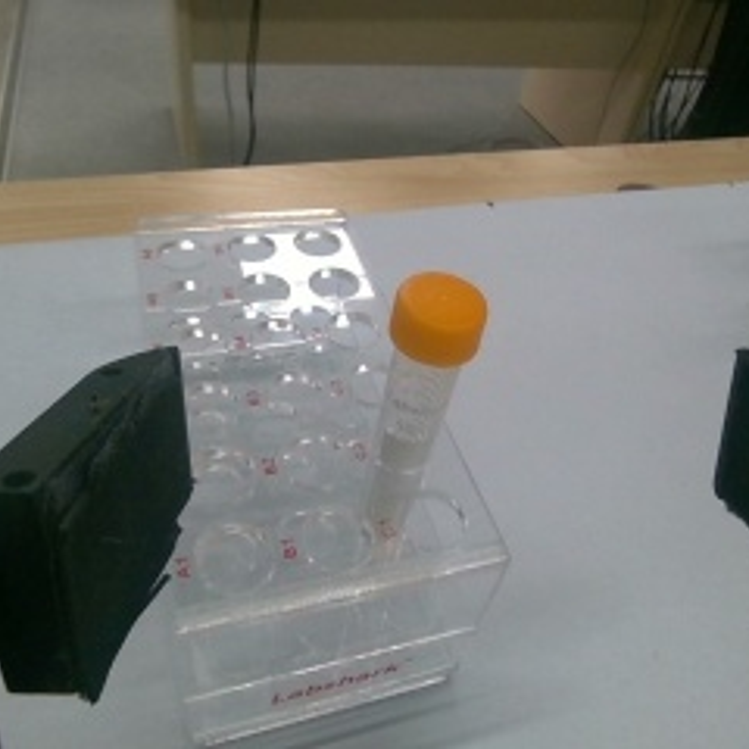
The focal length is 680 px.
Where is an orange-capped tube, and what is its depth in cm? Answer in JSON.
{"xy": [441, 310], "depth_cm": 14.6}
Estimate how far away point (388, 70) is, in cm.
242.2
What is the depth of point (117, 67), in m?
2.157
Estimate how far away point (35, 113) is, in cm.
186.6
